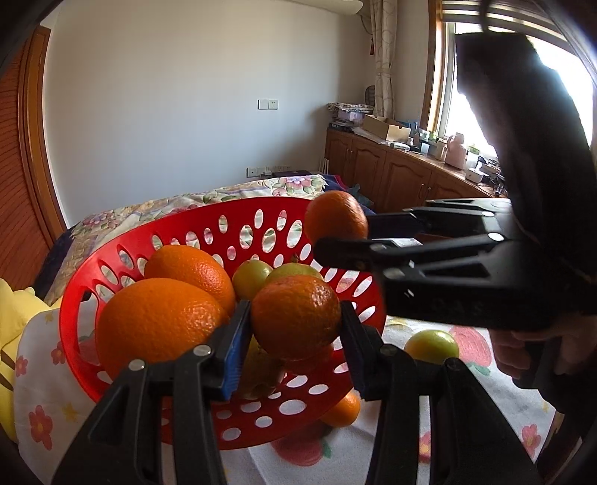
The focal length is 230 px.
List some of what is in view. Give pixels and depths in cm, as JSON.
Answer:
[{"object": "tangerine", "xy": [297, 317], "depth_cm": 9.8}, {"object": "red basket", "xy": [112, 257], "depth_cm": 16.0}]

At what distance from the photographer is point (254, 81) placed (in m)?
1.433

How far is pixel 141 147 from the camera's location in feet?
4.424

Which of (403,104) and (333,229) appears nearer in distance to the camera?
(333,229)

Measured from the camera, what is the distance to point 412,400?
49 millimetres

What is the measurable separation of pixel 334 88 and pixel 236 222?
6.782ft

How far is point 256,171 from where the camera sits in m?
1.924

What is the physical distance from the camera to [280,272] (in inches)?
7.07

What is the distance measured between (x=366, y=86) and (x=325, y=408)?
8.117 ft

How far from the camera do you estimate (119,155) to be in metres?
1.283

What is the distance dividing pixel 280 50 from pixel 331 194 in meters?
1.949

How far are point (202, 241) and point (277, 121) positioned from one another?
1818mm

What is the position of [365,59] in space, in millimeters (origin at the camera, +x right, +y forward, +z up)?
(680, 1594, 1818)

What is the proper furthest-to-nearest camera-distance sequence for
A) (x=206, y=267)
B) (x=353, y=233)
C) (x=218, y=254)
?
(x=218, y=254), (x=206, y=267), (x=353, y=233)

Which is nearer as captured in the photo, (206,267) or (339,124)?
(206,267)

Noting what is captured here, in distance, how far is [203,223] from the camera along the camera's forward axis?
0.790 feet

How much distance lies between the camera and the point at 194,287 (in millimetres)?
120

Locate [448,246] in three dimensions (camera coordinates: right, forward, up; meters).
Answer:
(0.066, 0.084, 0.000)
